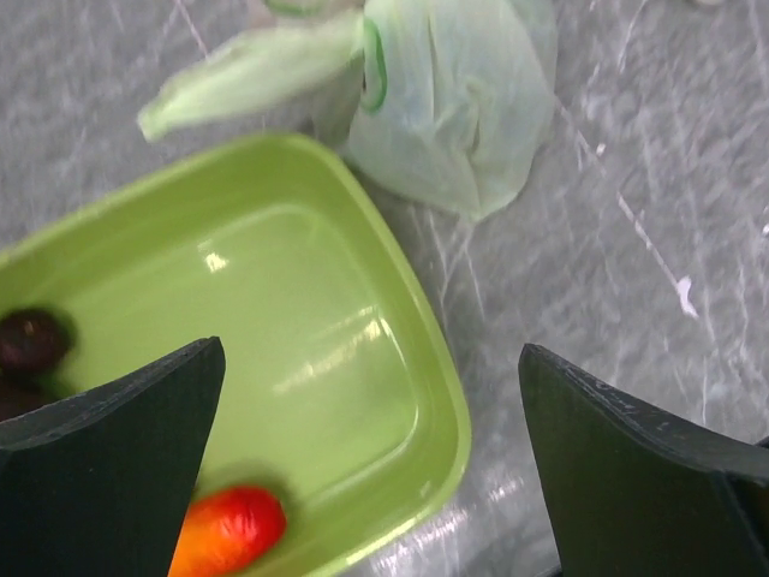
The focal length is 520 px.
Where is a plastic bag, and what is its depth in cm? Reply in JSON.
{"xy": [429, 71], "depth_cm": 30.1}
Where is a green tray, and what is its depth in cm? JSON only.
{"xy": [238, 249], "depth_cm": 41.7}
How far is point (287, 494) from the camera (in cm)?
40.0
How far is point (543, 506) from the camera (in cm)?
39.4
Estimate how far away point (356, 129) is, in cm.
35.4
